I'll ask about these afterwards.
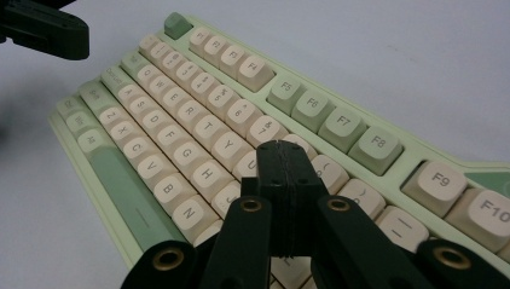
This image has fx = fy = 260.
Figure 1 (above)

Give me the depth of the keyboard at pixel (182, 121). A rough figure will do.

approx. 159 mm

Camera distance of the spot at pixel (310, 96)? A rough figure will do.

approx. 139 mm

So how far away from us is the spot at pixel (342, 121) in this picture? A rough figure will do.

approx. 128 mm

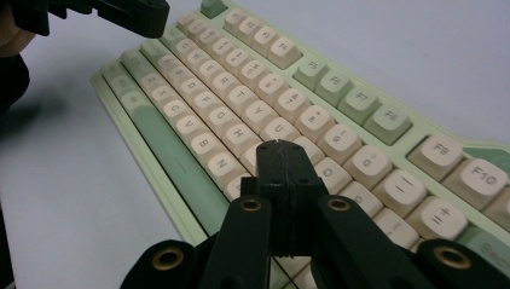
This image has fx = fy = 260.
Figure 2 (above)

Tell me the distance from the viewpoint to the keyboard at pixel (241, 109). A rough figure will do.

approx. 167 mm

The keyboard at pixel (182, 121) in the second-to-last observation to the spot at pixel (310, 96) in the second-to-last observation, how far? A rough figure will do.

approx. 78 mm

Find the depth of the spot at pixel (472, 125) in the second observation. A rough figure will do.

approx. 171 mm

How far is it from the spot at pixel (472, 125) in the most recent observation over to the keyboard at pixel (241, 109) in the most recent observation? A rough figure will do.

approx. 151 mm

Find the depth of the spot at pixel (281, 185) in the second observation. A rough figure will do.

approx. 71 mm

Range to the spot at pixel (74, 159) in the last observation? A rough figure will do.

approx. 199 mm

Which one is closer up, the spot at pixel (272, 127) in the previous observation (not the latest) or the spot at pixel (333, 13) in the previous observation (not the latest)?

the spot at pixel (272, 127) in the previous observation (not the latest)

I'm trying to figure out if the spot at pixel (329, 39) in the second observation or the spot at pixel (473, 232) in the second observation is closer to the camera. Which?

the spot at pixel (473, 232) in the second observation

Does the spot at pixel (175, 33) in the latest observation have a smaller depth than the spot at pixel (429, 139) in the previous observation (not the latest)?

no

